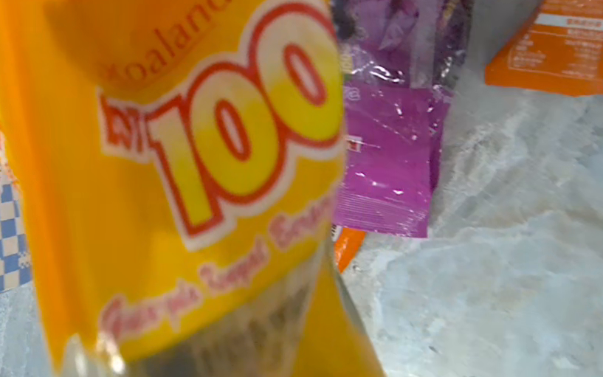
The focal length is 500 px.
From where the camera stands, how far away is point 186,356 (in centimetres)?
6.7

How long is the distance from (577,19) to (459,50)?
0.046m

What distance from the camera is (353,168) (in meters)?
0.283

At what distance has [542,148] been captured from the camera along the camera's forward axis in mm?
288

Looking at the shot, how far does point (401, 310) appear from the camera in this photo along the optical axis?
0.332 m

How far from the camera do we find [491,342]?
1.030 feet

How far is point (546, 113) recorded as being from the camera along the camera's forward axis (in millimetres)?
284

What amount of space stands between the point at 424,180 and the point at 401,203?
0.069 ft

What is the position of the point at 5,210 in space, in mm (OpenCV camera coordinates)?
(-207, 19, 319)

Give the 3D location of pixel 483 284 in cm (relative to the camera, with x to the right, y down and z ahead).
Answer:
(8.6, 4.3, 31.1)

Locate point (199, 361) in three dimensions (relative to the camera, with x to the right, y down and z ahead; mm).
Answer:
(-14, 21, 68)

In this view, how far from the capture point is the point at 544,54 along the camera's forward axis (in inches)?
10.14

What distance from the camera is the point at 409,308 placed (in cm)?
32.9

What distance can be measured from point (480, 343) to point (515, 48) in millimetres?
145

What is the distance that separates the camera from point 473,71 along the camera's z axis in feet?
0.965
